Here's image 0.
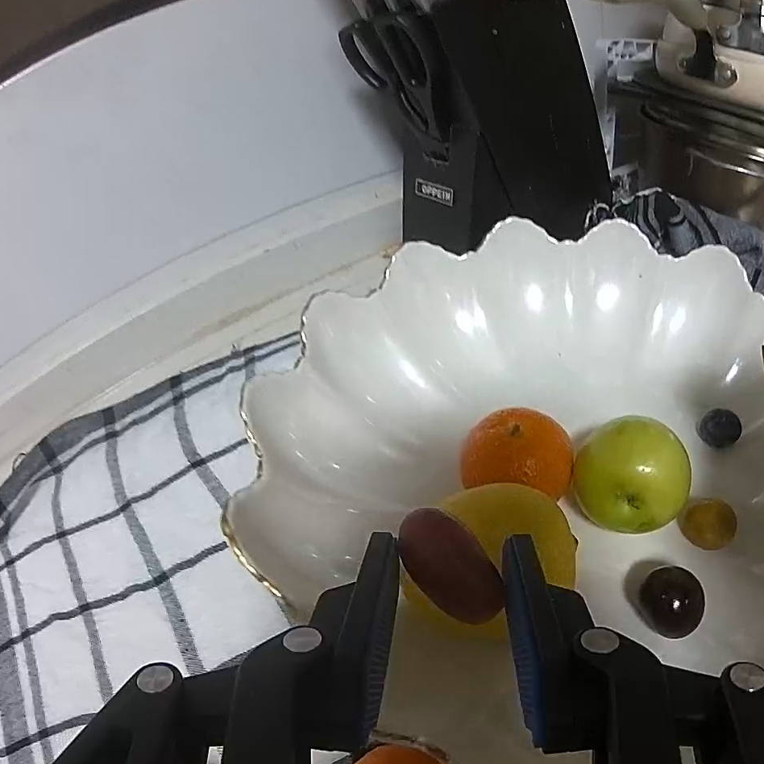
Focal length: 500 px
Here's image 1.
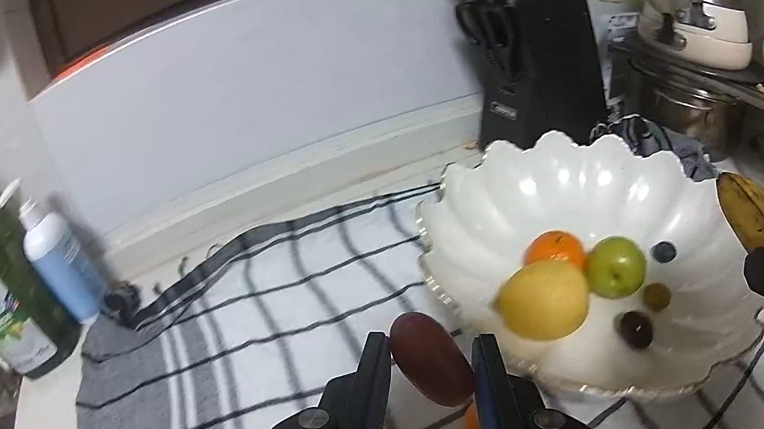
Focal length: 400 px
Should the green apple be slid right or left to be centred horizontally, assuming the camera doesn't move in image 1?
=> Left.
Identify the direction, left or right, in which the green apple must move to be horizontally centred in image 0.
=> Left.
